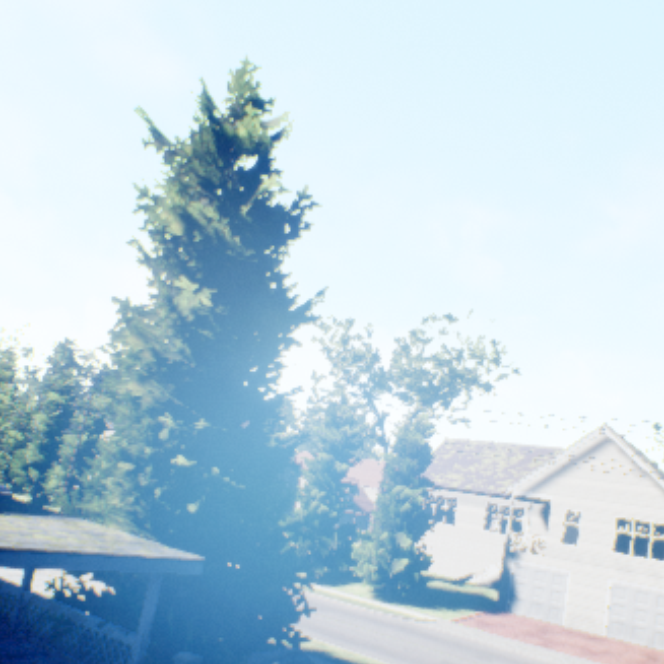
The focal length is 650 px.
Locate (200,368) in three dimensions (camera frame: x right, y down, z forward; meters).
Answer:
(-3.08, 0.96, 15.61)

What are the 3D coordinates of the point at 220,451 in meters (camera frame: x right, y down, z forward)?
(-2.79, 3.12, 16.46)

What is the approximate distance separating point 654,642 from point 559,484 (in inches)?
371

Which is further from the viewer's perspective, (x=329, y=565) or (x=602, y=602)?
(x=329, y=565)

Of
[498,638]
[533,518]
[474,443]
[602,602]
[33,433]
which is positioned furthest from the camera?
[33,433]

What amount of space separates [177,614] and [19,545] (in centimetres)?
520

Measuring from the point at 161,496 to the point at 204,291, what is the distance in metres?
5.18

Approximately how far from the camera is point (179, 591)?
55.4 feet

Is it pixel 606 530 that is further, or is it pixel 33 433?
pixel 33 433

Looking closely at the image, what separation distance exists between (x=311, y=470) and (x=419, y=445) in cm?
773

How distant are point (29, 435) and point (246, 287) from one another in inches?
2091

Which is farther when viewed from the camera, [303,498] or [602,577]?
[303,498]

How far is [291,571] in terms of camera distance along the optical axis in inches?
594

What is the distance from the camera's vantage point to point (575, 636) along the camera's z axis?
31169mm

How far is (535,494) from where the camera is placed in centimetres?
3677

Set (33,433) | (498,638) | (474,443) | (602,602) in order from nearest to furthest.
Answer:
(498,638) → (602,602) → (474,443) → (33,433)

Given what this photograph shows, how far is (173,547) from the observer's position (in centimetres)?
1567

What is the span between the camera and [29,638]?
1618cm

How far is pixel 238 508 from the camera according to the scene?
15.7 metres

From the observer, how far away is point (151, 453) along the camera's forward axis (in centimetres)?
1513

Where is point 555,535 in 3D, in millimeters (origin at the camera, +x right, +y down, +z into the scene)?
(12773, 11699, 35289)

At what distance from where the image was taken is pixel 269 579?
1559cm

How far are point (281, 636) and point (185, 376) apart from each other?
7.20 metres
